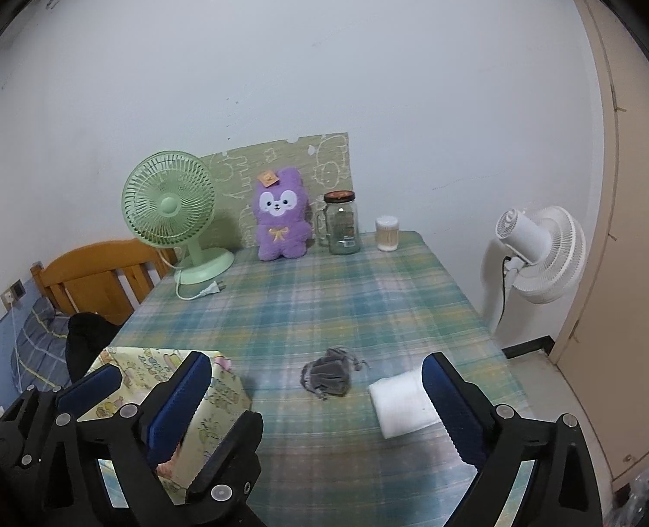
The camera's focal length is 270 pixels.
Q1. Say the depth of point x=242, y=124.
A1. 588 mm

Q2. Point x=201, y=236 — depth?
A2. 724 mm

Q3. Estimate how far point x=349, y=232 lies from point x=263, y=443 in the physical scene.
A3. 465 mm

Q4. Guess how far point x=349, y=232 is from the lens.
A4. 599 mm

Q5. How much further from the lens than point x=263, y=443 is point x=528, y=198?
A5. 429 mm

Q6. Which one's nearer, point x=436, y=328 or point x=265, y=296?
A6. Point x=436, y=328

